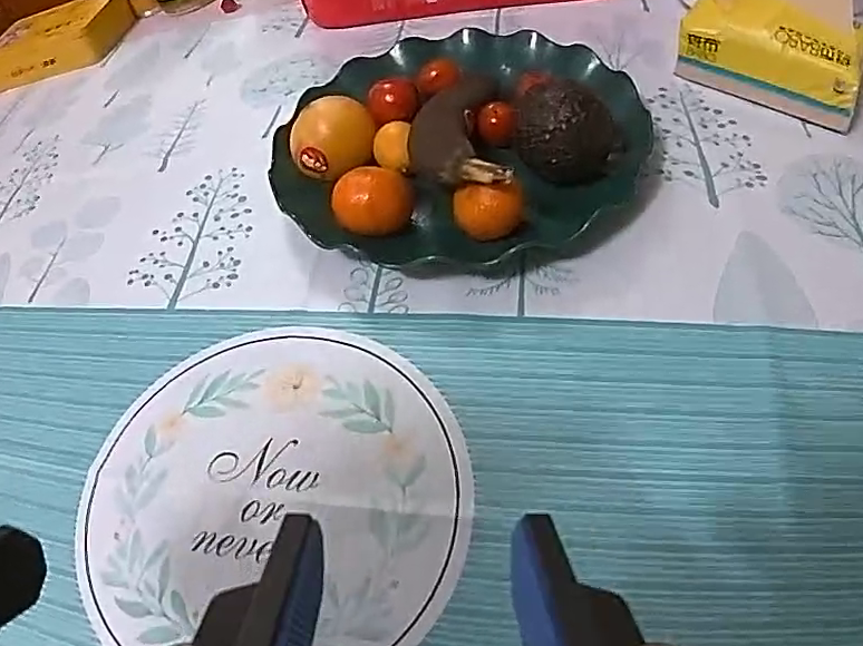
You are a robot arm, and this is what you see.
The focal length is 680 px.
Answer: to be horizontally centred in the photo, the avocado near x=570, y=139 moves left.
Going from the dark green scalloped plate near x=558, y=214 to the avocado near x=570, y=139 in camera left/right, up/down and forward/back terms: 3 mm to the right, 37 mm up and 25 mm back.
